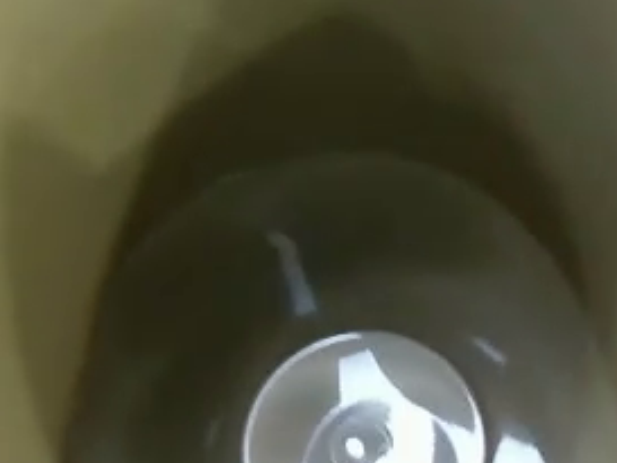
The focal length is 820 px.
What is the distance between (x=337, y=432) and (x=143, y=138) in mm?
64

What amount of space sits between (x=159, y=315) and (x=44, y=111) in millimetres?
46

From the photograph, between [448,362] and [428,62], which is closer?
[428,62]

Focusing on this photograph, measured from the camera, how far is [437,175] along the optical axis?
14.4 centimetres

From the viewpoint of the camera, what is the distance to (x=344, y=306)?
155 mm

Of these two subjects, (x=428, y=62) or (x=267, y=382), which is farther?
(x=267, y=382)

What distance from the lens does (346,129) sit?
14.1 centimetres

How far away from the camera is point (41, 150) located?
120 mm

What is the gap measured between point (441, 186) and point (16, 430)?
0.271 ft

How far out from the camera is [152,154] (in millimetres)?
135

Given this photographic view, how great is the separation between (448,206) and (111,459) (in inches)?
2.92

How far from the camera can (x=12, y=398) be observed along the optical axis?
0.394 ft

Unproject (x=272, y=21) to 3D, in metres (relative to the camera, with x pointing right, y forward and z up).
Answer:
(-0.006, 0.122, 0.032)

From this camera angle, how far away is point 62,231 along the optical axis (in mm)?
129

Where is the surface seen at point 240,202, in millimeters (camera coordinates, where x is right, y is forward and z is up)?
(-12, 149, 5)

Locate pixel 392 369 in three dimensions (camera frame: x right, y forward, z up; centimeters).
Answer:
(1.6, 15.2, -2.6)

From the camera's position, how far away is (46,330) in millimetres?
130

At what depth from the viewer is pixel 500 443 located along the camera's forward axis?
14.1 cm

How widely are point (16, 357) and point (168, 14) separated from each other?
0.058 m
